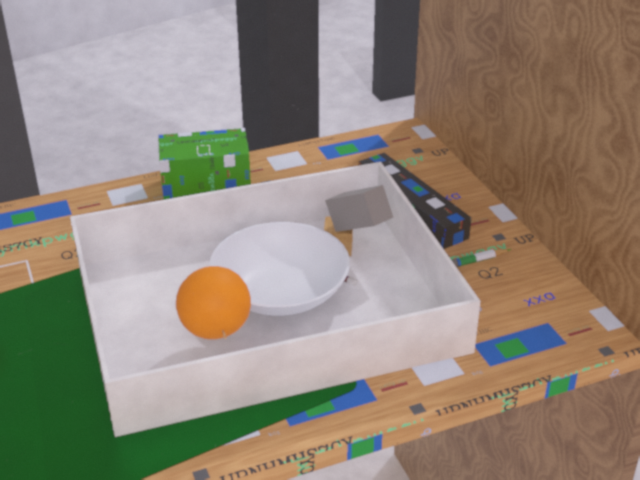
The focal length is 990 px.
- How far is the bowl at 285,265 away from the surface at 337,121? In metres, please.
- 1.95 meters
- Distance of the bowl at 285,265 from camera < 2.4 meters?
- yep
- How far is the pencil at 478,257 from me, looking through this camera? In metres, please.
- 1.23 meters
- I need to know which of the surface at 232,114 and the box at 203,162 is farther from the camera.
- the surface at 232,114
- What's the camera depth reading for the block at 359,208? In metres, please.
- 1.17 meters
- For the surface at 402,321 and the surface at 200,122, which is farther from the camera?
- the surface at 200,122
